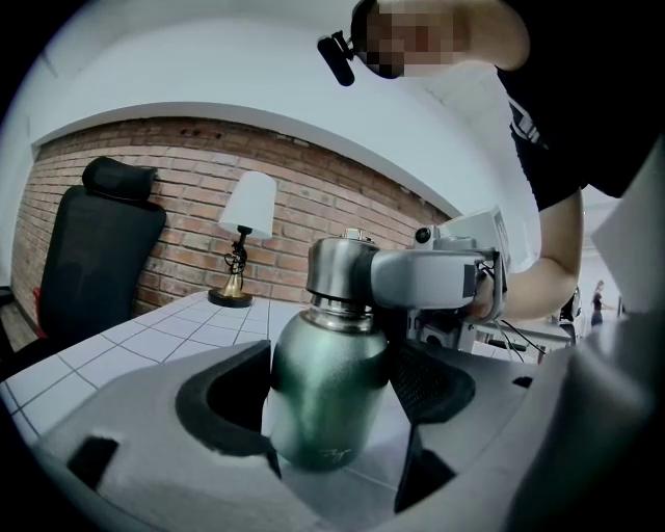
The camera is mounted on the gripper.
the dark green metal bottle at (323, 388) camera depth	5.9 cm
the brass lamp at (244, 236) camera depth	42.1 cm
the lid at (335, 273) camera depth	7.0 cm
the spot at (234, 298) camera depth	37.5 cm
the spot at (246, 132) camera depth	52.4 cm
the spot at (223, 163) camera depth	49.8 cm
